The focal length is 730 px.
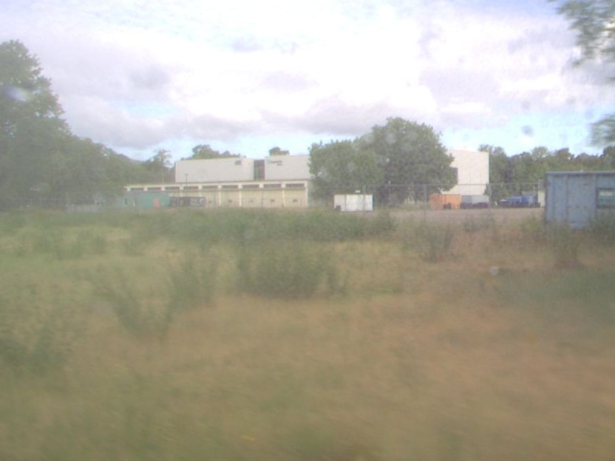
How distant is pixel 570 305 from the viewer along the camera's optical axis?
316 inches

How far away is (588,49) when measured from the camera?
8.12 meters

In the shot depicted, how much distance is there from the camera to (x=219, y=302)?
32.2ft

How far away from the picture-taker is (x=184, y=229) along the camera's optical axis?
76.9 feet

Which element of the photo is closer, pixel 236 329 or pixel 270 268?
pixel 236 329

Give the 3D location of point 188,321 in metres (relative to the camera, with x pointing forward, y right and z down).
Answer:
(8.97, -1.32, 1.01)

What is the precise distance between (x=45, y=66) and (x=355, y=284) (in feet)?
158

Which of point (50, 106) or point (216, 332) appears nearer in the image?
point (216, 332)

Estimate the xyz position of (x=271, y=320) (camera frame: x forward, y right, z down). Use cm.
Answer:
(890, -38, 101)

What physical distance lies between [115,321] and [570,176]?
1163 centimetres

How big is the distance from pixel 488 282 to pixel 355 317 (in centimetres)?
266

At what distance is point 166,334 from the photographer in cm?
842

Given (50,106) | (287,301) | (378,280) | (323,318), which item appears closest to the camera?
(323,318)

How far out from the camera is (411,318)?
7.75 m

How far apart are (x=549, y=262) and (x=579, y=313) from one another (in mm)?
4983

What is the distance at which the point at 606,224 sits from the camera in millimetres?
15520

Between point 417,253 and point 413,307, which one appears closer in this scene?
point 413,307

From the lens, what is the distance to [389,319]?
8308 millimetres

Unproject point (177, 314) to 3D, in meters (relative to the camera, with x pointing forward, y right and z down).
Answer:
(8.69, -1.39, 0.90)

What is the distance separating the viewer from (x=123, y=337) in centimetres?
833

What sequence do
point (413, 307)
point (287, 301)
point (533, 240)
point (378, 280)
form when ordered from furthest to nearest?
point (533, 240), point (378, 280), point (287, 301), point (413, 307)

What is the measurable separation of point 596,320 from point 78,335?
5484mm

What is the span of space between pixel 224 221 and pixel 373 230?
5.28 m
